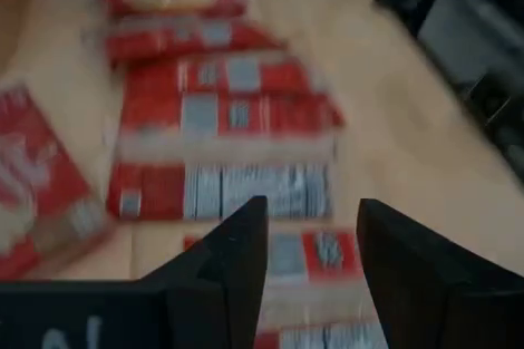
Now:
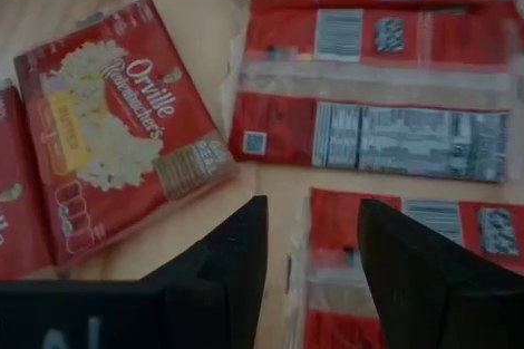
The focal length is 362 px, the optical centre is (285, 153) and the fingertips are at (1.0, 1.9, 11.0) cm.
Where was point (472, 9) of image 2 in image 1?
[296, 99]
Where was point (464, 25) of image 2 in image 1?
[292, 108]
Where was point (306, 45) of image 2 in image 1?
[173, 123]
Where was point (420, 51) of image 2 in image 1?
[263, 127]
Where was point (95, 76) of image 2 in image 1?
out of view
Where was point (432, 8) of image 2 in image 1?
[269, 97]
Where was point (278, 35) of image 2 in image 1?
[148, 116]
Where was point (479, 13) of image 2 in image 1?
[302, 101]
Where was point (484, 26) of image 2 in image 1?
[306, 109]
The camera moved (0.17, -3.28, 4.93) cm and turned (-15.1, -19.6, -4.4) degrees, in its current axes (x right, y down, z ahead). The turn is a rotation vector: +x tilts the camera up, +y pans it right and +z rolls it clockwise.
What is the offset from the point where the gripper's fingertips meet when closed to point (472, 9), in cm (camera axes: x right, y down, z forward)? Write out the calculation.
Match in image 1: (296, 99)
Lens distortion: small, but the shift is too small to rely on once the turn is undone
Depth by eye ≈ 23.9 cm
Right of the camera = (x - centre x) · depth / focal length = (472 - 285) · 23.9 / 362 = 12.3 cm
Down from the camera = (y - centre y) · depth / focal length = (9 - 153) · 23.9 / 362 = -9.5 cm
From the fingertips = (right, down, depth) - fingertips = (12.3, -9.5, 23.9) - (1.0, 1.9, 11.0) = (11.3, -11.4, 12.9) cm
Is that point where the fingertips would close? no
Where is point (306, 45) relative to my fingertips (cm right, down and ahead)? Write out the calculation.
Match in image 1: (173, 123)
Lens distortion: small
Without the rotation = (173, 123) rotated by (15.1, 19.6, 4.4) degrees = (304, 21)
Shift in y = 21 - 45 = -24 px
Pixels from centre = 21 - 153 = -132 px
Depth = (focal length · move down - pixels from centre · move ahead) / shift = (362 · (-3.28) - (-132) · 4.93) / (-24) = (-1187.36 - (-650.76)) / (-24) = -536.6 / (-24) = 22.4 cm
Right of the camera = (x - centre x) · depth / focal length = (306 - 285) · 22.4 / 362 = 1.3 cm
Down from the camera = (y - centre y) · depth / focal length = (45 - 153) · 22.4 / 362 = -6.7 cm
From the fingertips = (right, down, depth) - fingertips = (1.3, -6.7, 22.4) - (1.0, 1.9, 11.0) = (0.3, -8.6, 11.4) cm
Is that point where the fingertips would close? no
